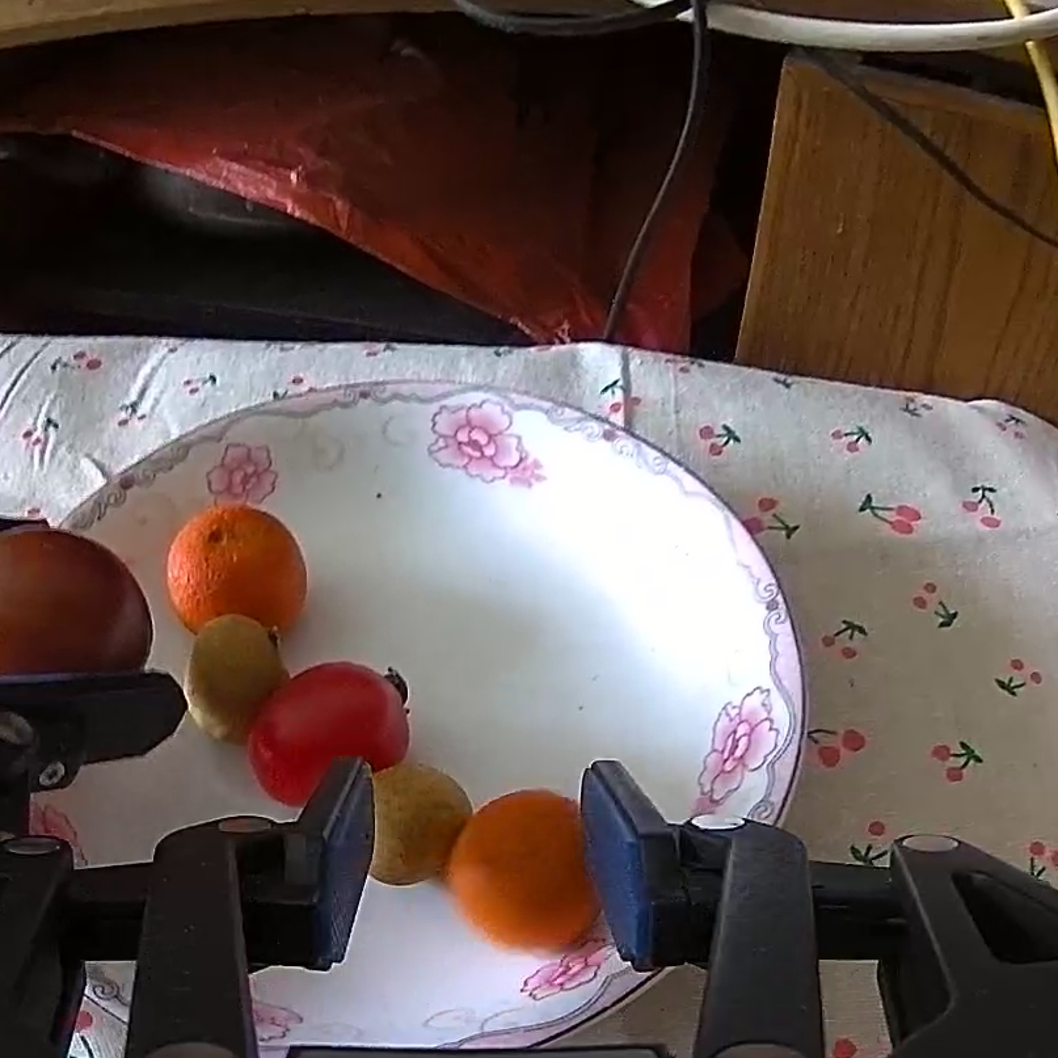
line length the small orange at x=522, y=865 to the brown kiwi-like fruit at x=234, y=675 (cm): 7.8
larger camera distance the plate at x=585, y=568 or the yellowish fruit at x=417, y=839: plate
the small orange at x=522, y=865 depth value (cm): 16.5
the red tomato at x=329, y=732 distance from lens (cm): 19.1
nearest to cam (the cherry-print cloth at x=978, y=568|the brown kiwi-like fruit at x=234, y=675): brown kiwi-like fruit
